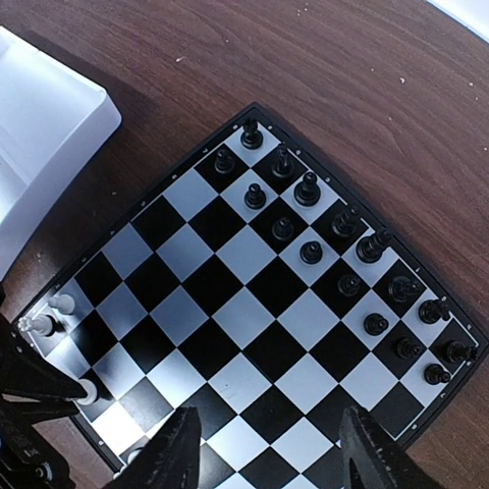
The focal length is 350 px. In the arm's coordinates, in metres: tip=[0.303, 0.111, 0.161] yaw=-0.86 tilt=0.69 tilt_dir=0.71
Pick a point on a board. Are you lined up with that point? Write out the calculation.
Board: pixel (260, 316)
Going straight down, the gripper lands at: (269, 378)
Error right in the picture ≈ -0.006 m
Error up in the picture ≈ 0.044 m
Picture right, in the arm's axes = (cos(yaw), sin(yaw)) = (cos(-0.86), sin(-0.86)) = (0.652, -0.758)
Picture up, in the arm's axes = (-sin(yaw), cos(yaw)) = (0.758, 0.652)
Move = error right × picture right + error up × picture up = -0.006 × (0.652, -0.758) + 0.044 × (0.758, 0.652) = (0.029, 0.033) m
Goal = tip + move = (0.303, 0.111) + (0.029, 0.033) = (0.332, 0.144) m
Length of the move = √(0.029² + 0.033²) = 0.044 m
Lined up (within 0.02 m)? 0.044 ≥ 0.02, so no
